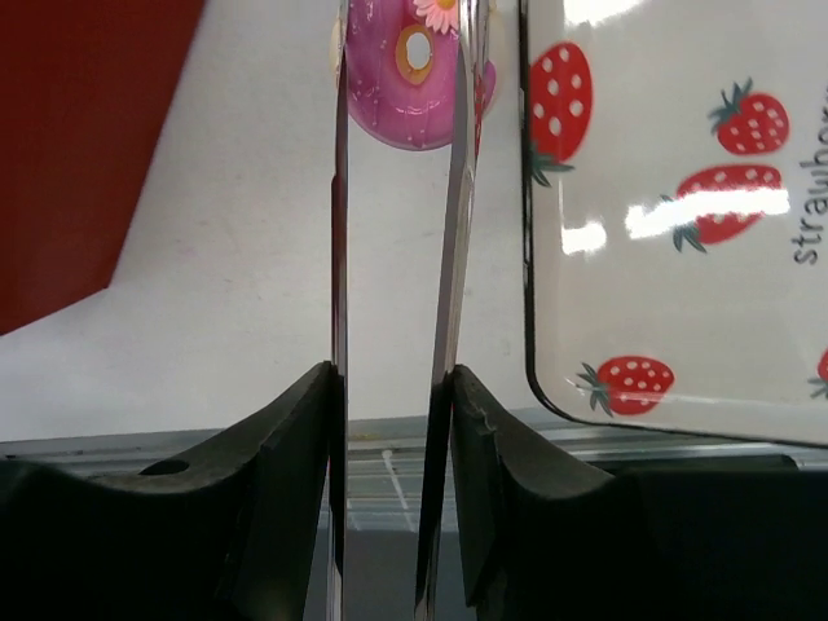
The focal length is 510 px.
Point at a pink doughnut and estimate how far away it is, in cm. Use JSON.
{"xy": [401, 104], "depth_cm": 15.0}
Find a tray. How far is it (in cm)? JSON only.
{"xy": [677, 113], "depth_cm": 28.7}
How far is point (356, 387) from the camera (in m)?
0.459
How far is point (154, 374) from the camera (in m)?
0.546
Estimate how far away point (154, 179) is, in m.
0.433
